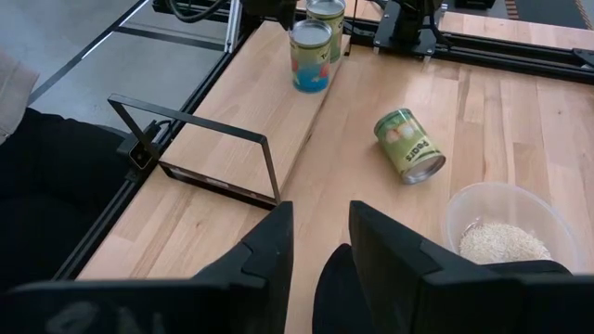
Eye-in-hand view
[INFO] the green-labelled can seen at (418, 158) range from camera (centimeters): 41.8
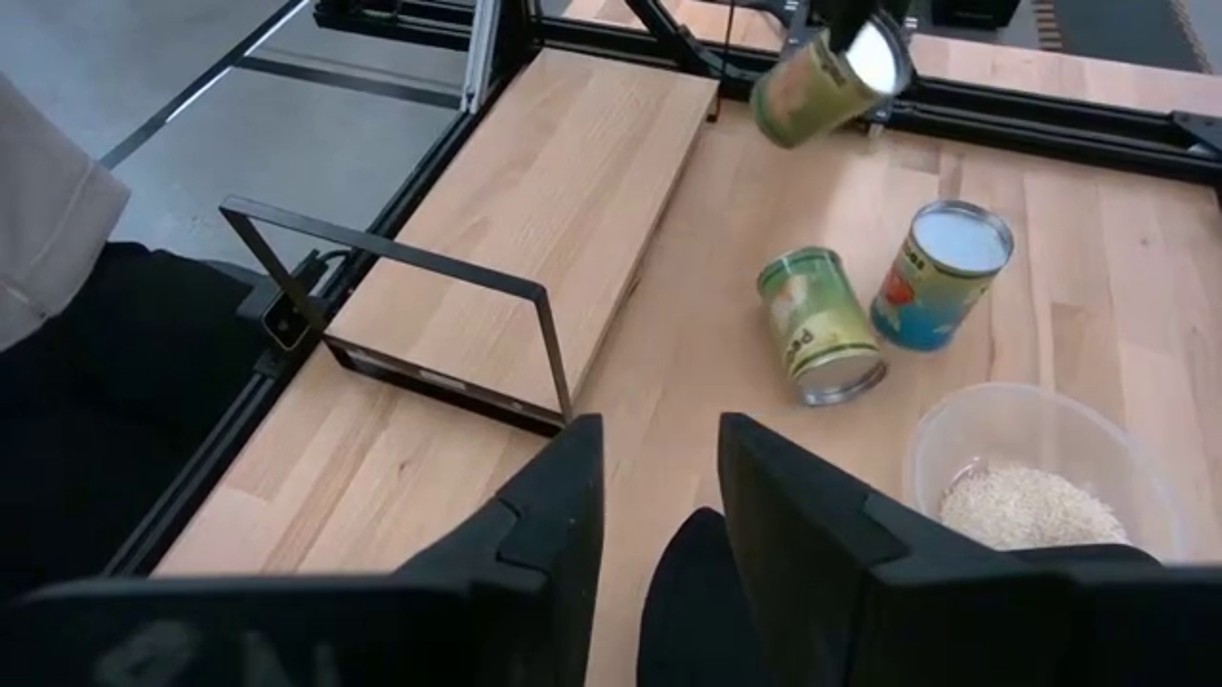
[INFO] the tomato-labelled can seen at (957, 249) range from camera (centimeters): 41.7
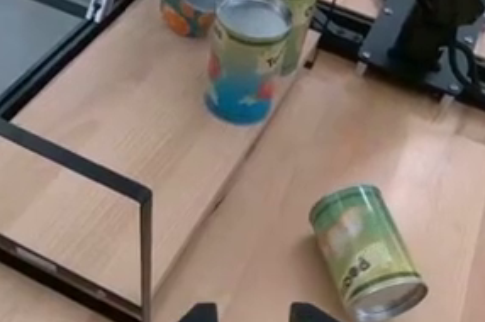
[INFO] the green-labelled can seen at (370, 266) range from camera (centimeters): 41.9
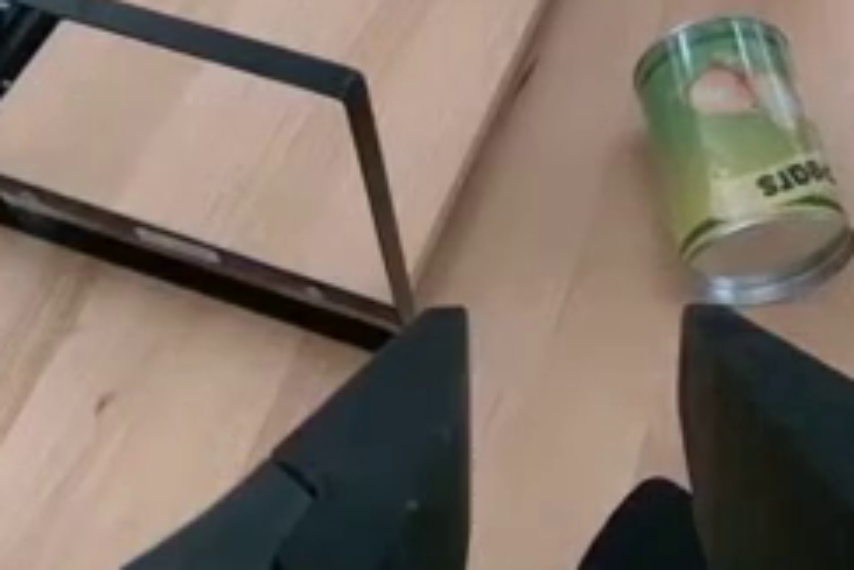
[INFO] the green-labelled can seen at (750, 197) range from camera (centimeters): 41.4
